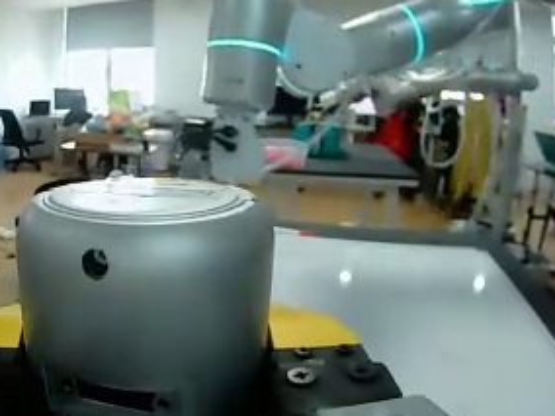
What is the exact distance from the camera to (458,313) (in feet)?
1.716

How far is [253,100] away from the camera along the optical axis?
0.499m

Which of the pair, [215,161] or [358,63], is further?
[358,63]

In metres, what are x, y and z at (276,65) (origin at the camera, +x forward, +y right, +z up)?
(0.515, 0.003, 0.182)

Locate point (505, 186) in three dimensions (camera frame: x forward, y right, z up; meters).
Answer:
(2.192, 1.369, 0.055)

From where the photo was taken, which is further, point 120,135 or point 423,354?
point 120,135

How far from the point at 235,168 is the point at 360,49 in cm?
26.3

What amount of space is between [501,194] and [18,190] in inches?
167.83

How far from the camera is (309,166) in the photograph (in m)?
1.760

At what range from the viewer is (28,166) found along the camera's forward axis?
4.901m

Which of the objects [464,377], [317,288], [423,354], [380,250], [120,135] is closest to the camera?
[464,377]

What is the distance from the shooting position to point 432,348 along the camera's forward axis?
444 mm

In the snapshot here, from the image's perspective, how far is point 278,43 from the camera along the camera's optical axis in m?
0.507

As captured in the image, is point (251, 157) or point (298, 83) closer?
point (251, 157)

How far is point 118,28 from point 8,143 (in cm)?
222.2

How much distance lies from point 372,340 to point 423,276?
0.226 metres

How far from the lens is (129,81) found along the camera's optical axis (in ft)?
16.768

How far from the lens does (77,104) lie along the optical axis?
16.838 feet

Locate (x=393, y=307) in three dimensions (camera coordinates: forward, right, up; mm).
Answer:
(543, 164, -138)

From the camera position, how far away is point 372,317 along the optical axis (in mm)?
519

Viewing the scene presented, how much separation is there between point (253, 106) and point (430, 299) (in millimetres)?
372

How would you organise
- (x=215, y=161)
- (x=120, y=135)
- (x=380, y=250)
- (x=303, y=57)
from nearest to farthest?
(x=215, y=161), (x=303, y=57), (x=380, y=250), (x=120, y=135)

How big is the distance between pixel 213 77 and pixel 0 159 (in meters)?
5.307
